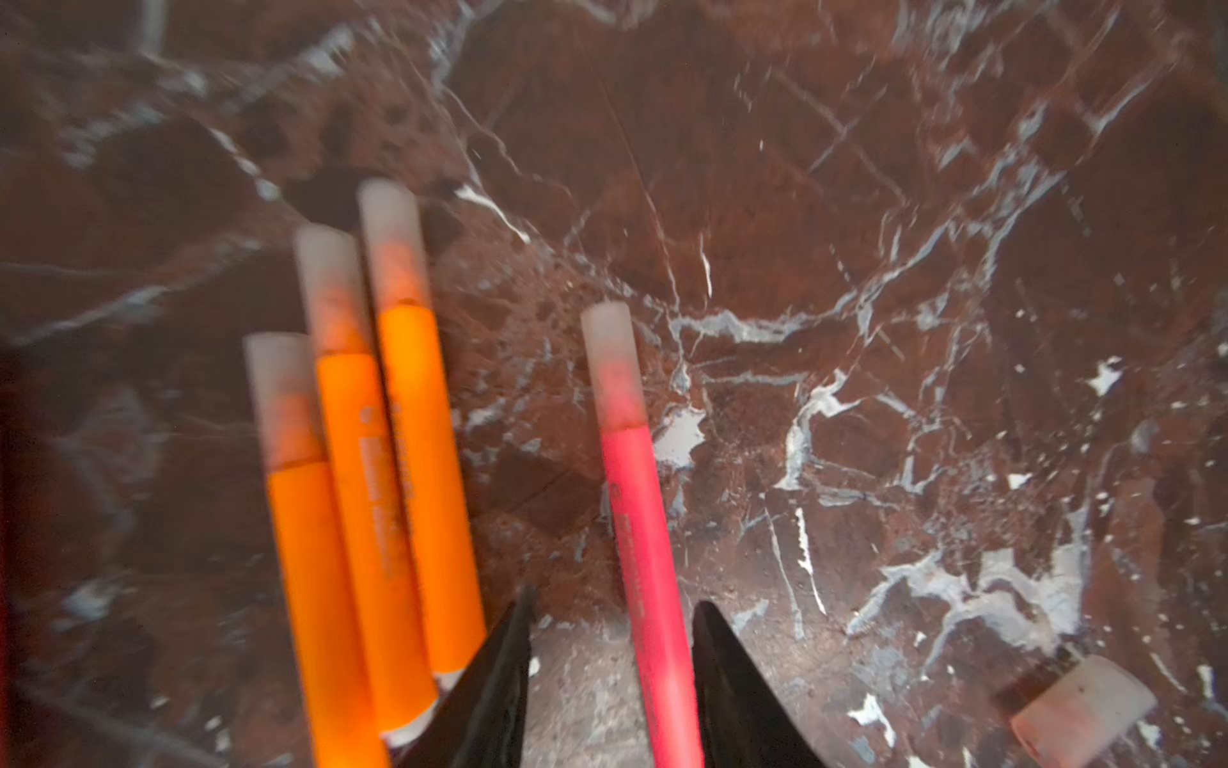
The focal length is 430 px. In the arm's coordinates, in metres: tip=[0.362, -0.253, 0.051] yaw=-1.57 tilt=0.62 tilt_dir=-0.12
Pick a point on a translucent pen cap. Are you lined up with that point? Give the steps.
Translucent pen cap: at (385, 201)
Where the gripper would land if lowered vertically: (597, 579)
Error right in the picture ≈ -0.063 m
Error up in the picture ≈ 0.104 m
Picture right, in the arm's axes = (cos(yaw), sin(yaw)) = (cos(-1.57), sin(-1.57)) = (0.001, -1.000)
Picture up, in the arm's axes = (-sin(yaw), cos(yaw)) = (1.000, 0.001)
Move = error right × picture right + error up × picture up = -0.063 × (0.001, -1.000) + 0.104 × (1.000, 0.001) = (0.104, 0.063) m
New position = tip + move = (0.362, -0.253) + (0.104, 0.063) = (0.466, -0.190) m
Distance to move = √(0.104² + 0.063²) = 0.122 m
Lined up (within 0.02 m)? 0.122 ≥ 0.02, so no
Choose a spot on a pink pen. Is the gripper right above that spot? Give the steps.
Pink pen: at (650, 582)
Where the gripper would land if lowered vertically: (597, 579)
Error right in the picture ≈ 0.014 m
Error up in the picture ≈ 0.002 m
Picture right, in the arm's axes = (cos(yaw), sin(yaw)) = (cos(-1.57), sin(-1.57)) = (0.001, -1.000)
Picture up, in the arm's axes = (-sin(yaw), cos(yaw)) = (1.000, 0.001)
Move = error right × picture right + error up × picture up = 0.014 × (0.001, -1.000) + 0.002 × (1.000, 0.001) = (0.002, -0.014) m
New position = tip + move = (0.362, -0.253) + (0.002, -0.014) = (0.364, -0.267) m
Distance to move = √(0.002² + (-0.014)²) = 0.014 m
Lined up (within 0.02 m)? 0.014 < 0.02, so yes
